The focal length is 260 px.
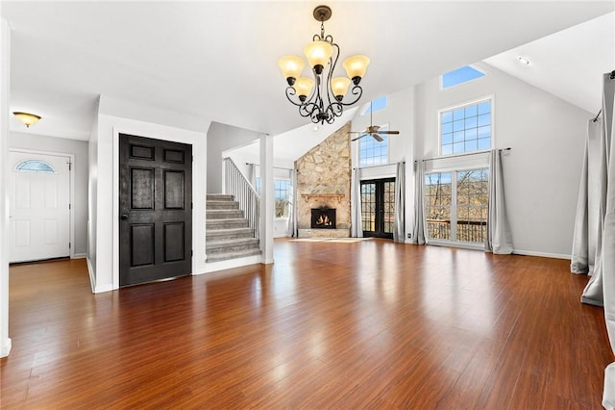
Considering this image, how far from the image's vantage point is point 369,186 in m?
9.55

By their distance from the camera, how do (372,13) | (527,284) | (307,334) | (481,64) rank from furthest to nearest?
(481,64) → (527,284) → (307,334) → (372,13)

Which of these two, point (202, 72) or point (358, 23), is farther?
point (202, 72)

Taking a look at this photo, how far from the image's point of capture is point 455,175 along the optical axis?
731cm

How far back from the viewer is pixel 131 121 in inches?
148

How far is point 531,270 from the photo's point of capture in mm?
4613

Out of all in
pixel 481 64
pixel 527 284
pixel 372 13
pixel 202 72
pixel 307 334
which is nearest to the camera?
pixel 372 13

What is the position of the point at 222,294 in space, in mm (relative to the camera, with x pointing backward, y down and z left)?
(-3389, 1179, 1116)

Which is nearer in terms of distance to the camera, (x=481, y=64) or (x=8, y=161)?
(x=8, y=161)

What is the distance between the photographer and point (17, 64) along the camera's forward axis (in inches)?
102

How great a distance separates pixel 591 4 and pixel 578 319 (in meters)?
2.78

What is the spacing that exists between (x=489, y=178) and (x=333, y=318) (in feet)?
19.7

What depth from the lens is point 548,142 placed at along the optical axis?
18.8 ft

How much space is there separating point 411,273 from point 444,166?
4.44 m

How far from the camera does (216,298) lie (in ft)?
10.6

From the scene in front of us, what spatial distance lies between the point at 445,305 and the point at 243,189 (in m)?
4.83

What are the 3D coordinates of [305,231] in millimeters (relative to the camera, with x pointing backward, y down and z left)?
(-9609, 983, 89)

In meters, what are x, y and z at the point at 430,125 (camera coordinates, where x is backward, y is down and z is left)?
(-7.86, -2.41, -3.76)

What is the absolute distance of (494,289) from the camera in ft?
11.7

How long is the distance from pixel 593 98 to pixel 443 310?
4.64 metres

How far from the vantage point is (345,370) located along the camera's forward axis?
1.81 m

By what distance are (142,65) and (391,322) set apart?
3587 mm

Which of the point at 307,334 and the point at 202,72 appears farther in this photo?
the point at 202,72
